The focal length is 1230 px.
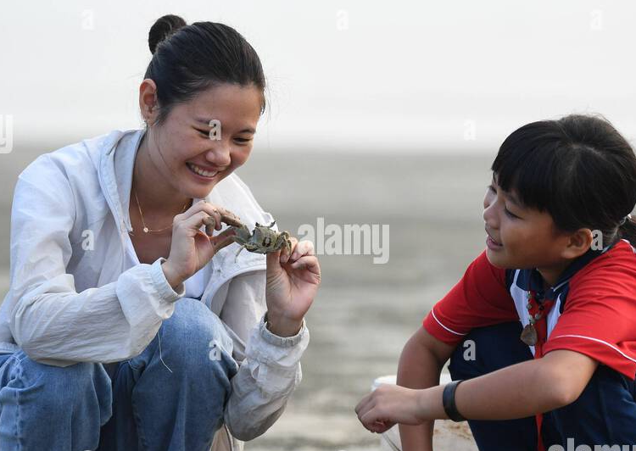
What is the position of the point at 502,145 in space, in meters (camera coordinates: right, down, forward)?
(0.48, -0.21, 3.21)

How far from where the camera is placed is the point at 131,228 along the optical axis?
11.6 ft

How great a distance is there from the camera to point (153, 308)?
3107mm

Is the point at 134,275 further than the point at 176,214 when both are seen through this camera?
No

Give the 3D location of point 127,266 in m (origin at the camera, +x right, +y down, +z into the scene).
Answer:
(-0.54, 0.12, 3.48)

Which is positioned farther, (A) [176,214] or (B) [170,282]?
(A) [176,214]

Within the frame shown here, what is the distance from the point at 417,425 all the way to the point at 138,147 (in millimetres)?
1143

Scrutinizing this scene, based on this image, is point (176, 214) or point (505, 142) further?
point (176, 214)

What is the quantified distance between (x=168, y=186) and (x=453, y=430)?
116cm

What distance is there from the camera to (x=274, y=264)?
132 inches

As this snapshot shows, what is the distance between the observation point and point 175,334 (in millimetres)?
3321

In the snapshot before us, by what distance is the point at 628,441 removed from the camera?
2.92 meters

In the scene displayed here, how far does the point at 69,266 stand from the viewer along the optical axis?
3.51 metres

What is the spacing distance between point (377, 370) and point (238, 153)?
12.8ft

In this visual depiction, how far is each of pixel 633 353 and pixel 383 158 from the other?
83.5ft

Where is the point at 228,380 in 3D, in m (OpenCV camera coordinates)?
(-0.25, 0.43, 3.40)

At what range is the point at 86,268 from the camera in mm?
3491

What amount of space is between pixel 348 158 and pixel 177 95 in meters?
25.0

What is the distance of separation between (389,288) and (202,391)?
23.5 feet

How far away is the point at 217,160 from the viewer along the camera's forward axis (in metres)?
3.40

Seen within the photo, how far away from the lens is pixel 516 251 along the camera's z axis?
10.3ft
